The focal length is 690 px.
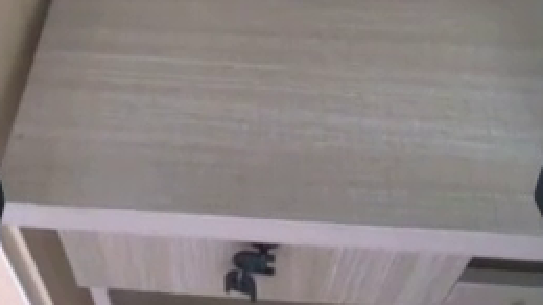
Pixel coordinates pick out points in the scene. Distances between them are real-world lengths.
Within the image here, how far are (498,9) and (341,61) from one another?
0.140m

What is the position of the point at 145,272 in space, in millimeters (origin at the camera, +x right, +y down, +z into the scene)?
(-94, 91, 506)

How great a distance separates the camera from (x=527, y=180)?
1.508 ft

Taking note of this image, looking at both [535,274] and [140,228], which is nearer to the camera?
[140,228]

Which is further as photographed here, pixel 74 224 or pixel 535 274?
pixel 535 274

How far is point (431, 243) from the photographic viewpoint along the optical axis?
1.426 ft

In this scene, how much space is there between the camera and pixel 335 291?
0.531 meters

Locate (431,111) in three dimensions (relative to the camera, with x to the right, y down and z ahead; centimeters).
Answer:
(10.8, -2.6, 48.9)

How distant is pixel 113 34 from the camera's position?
50.9cm

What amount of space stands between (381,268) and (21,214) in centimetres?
25.2

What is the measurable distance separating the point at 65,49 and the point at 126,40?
4.4 cm

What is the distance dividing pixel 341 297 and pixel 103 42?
0.869ft

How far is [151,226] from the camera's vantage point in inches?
16.75

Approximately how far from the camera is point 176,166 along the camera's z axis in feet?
1.445

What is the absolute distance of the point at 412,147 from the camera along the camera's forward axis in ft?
1.535

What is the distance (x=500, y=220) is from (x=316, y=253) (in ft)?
0.398

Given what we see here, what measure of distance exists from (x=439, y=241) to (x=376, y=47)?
162 mm

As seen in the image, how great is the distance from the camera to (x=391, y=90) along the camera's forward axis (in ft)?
1.634

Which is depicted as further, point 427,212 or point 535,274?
point 535,274

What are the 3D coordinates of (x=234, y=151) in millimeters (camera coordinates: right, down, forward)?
(-24, 1, 452)

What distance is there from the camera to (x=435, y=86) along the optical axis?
50.3 cm
